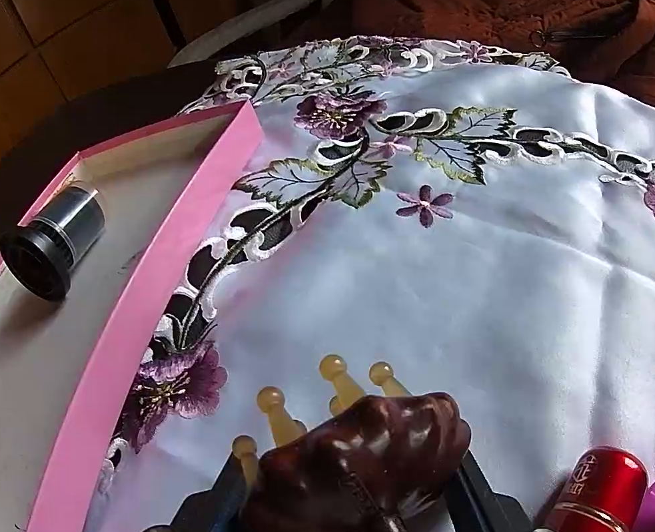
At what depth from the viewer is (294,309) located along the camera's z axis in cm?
16.3

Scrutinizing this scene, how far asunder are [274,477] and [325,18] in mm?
821

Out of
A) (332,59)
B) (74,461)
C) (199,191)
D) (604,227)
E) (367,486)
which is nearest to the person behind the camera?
(367,486)

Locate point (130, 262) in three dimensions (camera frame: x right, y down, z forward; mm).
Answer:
(-111, -6, 214)

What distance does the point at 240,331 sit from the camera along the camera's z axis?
163mm

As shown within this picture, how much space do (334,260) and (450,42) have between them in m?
0.266

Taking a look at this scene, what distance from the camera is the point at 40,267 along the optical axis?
193mm

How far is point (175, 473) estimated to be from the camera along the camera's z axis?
0.416 feet

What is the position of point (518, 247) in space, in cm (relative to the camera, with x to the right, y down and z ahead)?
(8.1, -1.1, 16.3)

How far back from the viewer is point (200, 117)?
0.861 ft

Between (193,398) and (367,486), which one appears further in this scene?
(193,398)

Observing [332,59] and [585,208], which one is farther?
[332,59]

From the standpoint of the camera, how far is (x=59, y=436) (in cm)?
11.3

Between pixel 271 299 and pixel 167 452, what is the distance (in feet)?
0.246

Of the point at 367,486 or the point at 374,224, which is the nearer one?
the point at 367,486

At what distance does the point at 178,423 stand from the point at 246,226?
0.355 ft

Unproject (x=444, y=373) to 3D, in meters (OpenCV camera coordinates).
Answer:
(0.040, 0.036, 0.133)

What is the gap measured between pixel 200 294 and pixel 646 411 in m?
0.197

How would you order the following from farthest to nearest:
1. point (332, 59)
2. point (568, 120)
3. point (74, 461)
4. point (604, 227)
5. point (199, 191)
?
point (332, 59)
point (568, 120)
point (199, 191)
point (604, 227)
point (74, 461)

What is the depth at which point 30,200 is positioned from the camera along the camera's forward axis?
374 mm

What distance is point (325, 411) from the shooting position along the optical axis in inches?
5.20

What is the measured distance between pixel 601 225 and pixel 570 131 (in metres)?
0.086

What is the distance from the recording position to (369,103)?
270 millimetres
